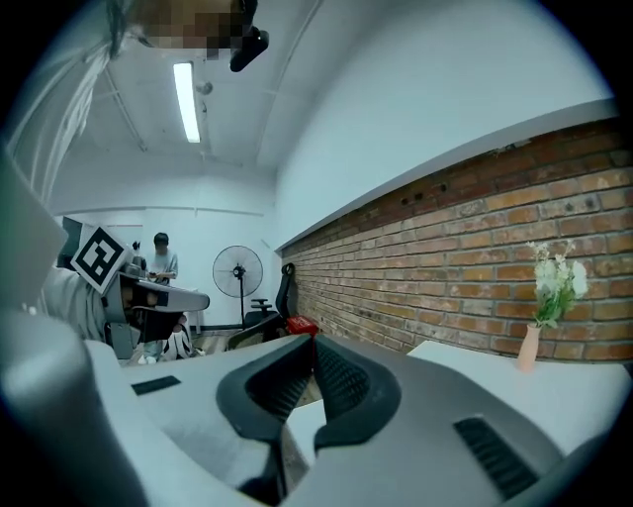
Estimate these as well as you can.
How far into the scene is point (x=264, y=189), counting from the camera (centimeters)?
270.7

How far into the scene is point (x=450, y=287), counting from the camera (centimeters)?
44.1

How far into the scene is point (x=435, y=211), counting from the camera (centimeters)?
50.2

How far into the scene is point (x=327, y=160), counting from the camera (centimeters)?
101.3

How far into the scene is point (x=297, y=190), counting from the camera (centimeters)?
160.6

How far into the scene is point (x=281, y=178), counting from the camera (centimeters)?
241.5

